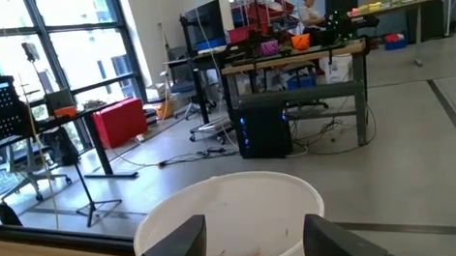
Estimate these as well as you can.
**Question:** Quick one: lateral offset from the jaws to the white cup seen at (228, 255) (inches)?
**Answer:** Left 0.5 inches.

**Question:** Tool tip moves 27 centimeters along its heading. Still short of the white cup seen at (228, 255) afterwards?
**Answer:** No.

